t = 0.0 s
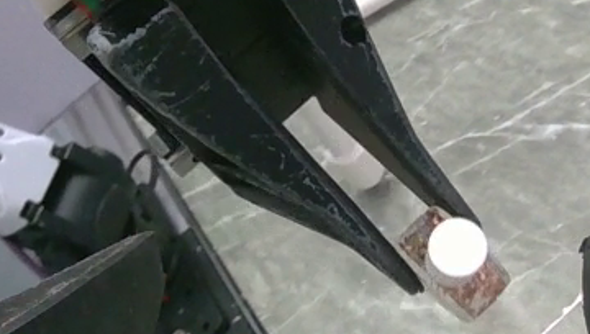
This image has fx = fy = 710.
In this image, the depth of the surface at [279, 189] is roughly 20.8 centimeters.
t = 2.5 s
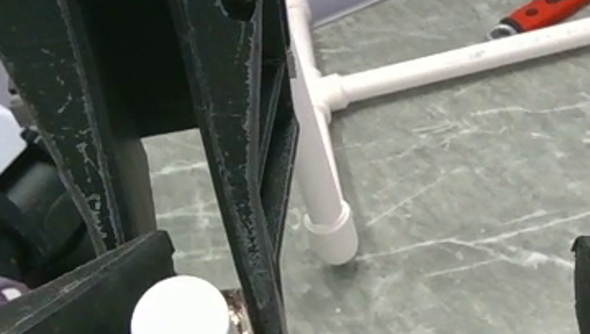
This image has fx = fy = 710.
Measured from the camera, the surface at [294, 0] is 79.4 centimeters away.
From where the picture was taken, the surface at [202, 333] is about 11.9 centimeters away.
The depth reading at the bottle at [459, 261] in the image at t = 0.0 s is 18.2 centimeters.
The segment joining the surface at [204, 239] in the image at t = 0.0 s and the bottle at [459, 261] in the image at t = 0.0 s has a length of 48.3 centimeters.
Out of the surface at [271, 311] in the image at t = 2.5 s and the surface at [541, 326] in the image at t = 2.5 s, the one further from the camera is the surface at [541, 326] in the image at t = 2.5 s.
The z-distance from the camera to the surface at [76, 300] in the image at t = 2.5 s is 11.4 centimeters.
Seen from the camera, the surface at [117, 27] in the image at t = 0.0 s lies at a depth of 17.5 centimeters.
